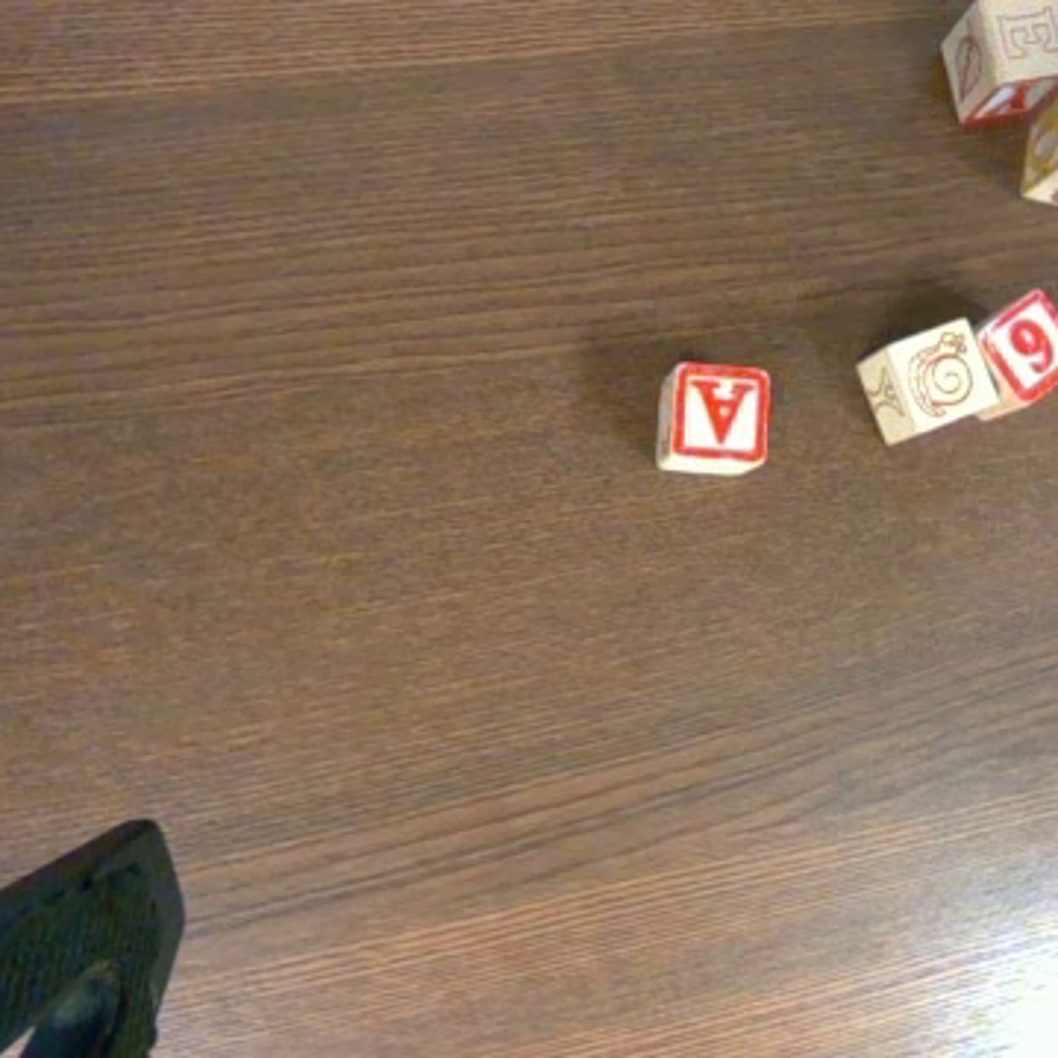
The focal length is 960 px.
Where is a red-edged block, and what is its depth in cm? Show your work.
Pixel: (718, 398)
Opposite edges: (659, 415), (767, 424)
Size in the image = sqrt((767 - 659)^2 + (424 - 415)^2) = 108 px
Physical size ≈ 3.4 cm
Depth = focal length * physical size / size in the image = 960 * 3.4 / 108 = 30.2 cm
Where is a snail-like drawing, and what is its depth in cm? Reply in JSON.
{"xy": [938, 371], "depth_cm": 30.7}
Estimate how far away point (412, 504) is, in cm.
31.0
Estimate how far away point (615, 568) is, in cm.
31.9
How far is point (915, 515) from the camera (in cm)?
33.6
